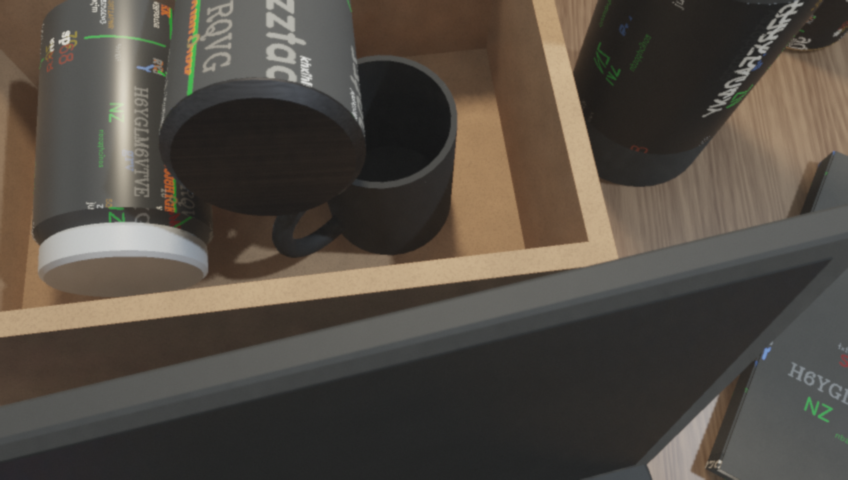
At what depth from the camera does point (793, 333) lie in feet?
1.107

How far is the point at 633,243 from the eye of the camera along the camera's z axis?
1.223 feet

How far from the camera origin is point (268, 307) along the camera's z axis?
23.9 centimetres

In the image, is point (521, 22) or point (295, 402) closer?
point (295, 402)

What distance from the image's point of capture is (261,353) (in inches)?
5.12

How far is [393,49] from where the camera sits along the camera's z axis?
40.9cm

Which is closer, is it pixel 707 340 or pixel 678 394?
pixel 707 340

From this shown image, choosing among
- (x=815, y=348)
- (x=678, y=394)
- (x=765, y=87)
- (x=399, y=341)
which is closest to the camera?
(x=399, y=341)

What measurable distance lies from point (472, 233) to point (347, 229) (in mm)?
73

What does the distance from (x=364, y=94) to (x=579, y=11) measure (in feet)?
0.604

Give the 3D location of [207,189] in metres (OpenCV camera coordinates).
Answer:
(-0.082, -0.019, 0.245)

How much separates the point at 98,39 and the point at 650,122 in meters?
0.264

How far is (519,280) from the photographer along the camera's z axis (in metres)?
0.247

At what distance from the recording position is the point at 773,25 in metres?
0.254

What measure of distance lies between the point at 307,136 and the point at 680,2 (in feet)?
0.507

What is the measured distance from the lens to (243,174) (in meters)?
0.241

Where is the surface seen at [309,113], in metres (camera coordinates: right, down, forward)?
(-0.039, -0.043, 0.219)
